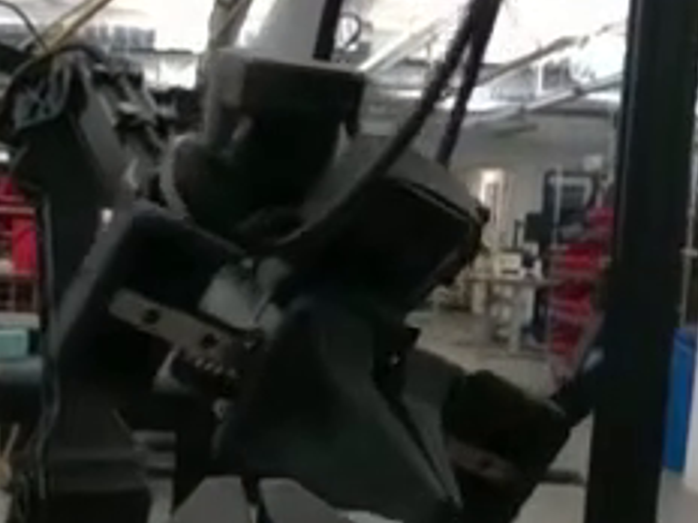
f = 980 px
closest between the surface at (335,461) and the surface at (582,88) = the surface at (335,461)
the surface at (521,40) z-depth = 420.6 centimetres
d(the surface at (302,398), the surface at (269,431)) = 1.5 centimetres
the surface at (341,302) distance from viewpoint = 34.0 centimetres
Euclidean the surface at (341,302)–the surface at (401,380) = 3.5 centimetres
